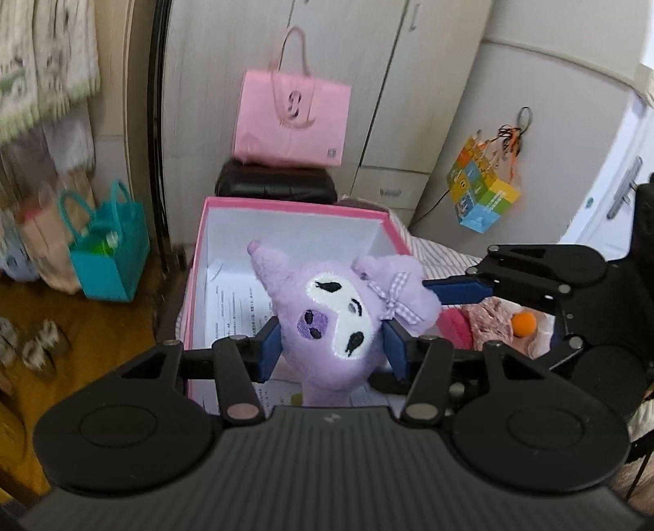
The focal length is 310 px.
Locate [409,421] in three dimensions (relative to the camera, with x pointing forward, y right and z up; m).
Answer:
(0.059, 0.018, -0.038)

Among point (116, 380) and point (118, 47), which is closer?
point (116, 380)

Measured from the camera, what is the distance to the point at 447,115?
105.3cm

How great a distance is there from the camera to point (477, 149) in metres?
0.858

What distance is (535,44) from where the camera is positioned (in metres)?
0.644

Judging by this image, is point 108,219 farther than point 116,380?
Yes

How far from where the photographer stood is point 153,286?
1029mm

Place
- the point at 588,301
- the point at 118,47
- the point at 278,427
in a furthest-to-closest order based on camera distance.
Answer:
1. the point at 118,47
2. the point at 588,301
3. the point at 278,427

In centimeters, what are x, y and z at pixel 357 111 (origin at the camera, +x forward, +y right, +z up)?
(95.6, 9.4, 47.8)

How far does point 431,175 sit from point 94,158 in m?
1.411

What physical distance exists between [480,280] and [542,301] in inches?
1.68

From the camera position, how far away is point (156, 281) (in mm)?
1049

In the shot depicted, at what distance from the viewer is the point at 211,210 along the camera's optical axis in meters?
0.292

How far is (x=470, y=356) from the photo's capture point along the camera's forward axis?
0.092 meters

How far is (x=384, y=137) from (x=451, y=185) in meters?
0.301

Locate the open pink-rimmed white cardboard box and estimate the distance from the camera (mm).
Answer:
[286,229], 332 mm

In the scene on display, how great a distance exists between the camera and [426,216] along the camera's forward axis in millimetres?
1315

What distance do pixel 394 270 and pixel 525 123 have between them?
91.4 cm
